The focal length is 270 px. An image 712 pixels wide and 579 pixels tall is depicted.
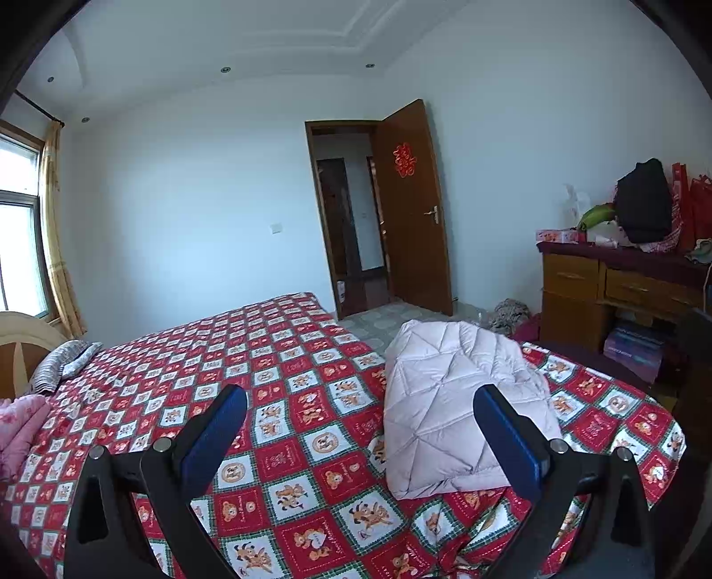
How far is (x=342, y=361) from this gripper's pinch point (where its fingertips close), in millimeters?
634

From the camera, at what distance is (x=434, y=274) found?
2445 millimetres

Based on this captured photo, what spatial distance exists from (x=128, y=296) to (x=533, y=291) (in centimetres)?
334.1

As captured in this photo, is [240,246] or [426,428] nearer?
[426,428]

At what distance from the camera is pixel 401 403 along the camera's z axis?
388 mm

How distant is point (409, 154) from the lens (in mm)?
2199

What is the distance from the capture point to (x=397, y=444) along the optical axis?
0.338 m

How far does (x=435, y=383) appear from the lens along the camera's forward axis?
38.7cm

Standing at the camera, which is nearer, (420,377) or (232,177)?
(420,377)

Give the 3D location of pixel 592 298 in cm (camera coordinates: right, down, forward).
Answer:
(90.5, -2.2, 77.6)

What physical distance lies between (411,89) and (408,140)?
577 millimetres

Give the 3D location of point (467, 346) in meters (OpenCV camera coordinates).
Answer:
(0.185, 0.072, 0.442)

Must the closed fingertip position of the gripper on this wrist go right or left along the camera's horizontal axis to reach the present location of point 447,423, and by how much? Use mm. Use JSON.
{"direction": "right", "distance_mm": 110}

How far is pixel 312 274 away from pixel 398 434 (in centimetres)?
235.4

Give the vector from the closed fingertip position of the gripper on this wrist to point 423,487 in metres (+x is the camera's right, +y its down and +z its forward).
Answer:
(0.080, 0.197, 0.153)

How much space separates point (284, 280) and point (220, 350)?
1.603 m

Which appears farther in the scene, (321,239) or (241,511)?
(321,239)

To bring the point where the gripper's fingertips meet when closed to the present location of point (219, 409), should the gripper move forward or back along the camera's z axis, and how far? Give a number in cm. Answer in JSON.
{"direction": "back", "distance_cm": 4.2}

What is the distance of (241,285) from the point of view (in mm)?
2335

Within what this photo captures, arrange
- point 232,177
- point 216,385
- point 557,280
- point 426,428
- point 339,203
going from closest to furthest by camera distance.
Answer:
1. point 426,428
2. point 216,385
3. point 557,280
4. point 232,177
5. point 339,203

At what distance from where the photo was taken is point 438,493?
293 millimetres

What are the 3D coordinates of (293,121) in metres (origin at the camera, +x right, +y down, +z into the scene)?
(-0.646, -1.768, 2.166)

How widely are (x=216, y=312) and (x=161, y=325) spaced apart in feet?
1.908

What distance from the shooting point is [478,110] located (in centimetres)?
147.0

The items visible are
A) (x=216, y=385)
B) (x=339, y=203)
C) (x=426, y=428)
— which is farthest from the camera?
(x=339, y=203)

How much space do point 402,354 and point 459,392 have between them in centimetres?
14.1

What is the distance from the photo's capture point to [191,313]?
7.112 feet
